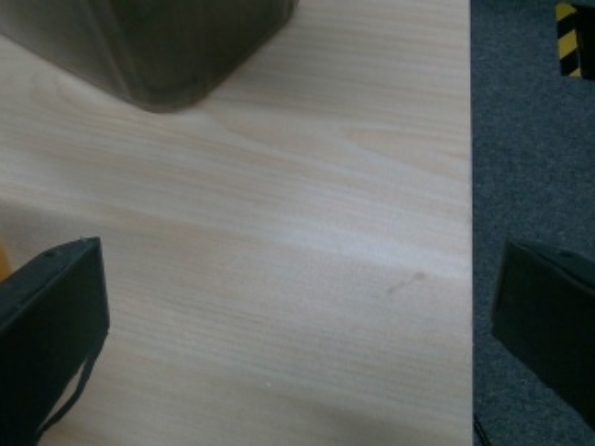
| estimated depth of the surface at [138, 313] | 5.8 in |
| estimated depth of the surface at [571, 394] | 2.9 in |
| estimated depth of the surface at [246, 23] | 7.6 in |
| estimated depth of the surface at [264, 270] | 6.3 in |
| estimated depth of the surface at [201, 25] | 6.6 in |
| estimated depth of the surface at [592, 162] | 40.9 in |
